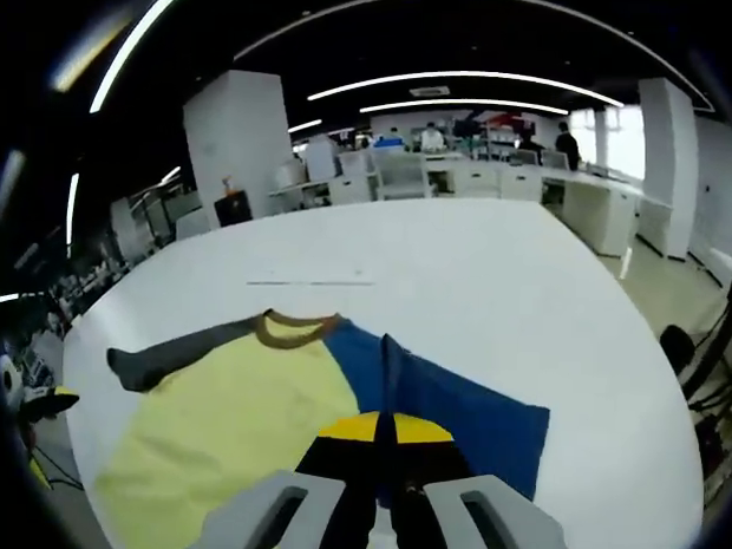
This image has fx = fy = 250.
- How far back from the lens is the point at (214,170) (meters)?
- 2.521 meters from the camera.
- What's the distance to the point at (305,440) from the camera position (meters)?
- Somewhere near 0.180 meters.
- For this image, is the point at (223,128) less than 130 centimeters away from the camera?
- No
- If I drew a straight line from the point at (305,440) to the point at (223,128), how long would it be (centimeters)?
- My estimate is 337.9 centimeters.
